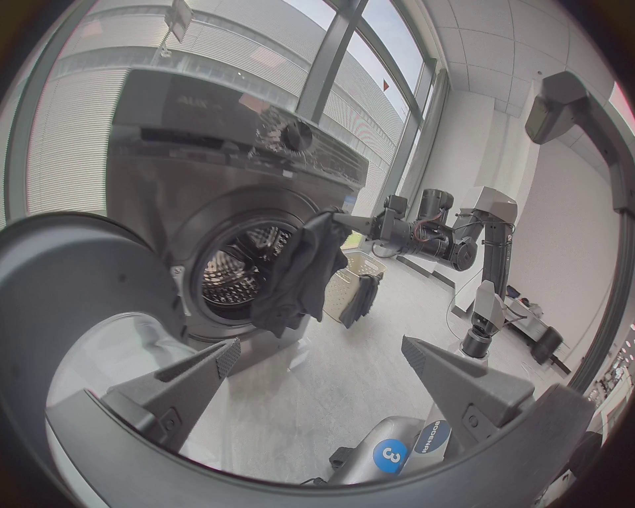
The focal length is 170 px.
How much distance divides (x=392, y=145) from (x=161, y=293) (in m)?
2.30

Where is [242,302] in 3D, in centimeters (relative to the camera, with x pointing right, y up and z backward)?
(-24.1, -15.5, -51.4)

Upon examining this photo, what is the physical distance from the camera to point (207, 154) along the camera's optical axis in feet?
0.67

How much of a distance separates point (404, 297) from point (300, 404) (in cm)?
138.7

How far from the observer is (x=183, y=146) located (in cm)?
17.3

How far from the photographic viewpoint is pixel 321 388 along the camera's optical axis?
614 mm

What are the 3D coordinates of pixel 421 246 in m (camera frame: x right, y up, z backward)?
(0.179, 0.013, -0.269)

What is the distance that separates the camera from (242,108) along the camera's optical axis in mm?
197

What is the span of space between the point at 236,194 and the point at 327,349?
82.3cm

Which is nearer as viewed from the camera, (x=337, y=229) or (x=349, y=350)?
(x=337, y=229)

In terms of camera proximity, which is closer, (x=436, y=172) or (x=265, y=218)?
(x=265, y=218)

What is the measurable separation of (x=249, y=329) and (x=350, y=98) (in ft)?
5.17

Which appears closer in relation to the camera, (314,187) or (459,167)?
(314,187)

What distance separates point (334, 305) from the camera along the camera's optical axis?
1.01m

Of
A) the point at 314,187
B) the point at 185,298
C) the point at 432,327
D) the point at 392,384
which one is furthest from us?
the point at 432,327

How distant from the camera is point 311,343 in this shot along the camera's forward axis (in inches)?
32.31

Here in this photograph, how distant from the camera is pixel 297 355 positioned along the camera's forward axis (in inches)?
28.87

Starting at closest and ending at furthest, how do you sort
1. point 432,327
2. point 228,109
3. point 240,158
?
point 228,109
point 240,158
point 432,327

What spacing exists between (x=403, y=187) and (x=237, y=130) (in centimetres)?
225.5

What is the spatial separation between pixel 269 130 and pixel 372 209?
2083 mm

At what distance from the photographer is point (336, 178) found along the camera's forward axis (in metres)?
0.41

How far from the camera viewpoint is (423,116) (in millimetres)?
1630

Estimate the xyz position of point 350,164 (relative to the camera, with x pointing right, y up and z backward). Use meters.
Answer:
(0.088, 0.237, -0.423)
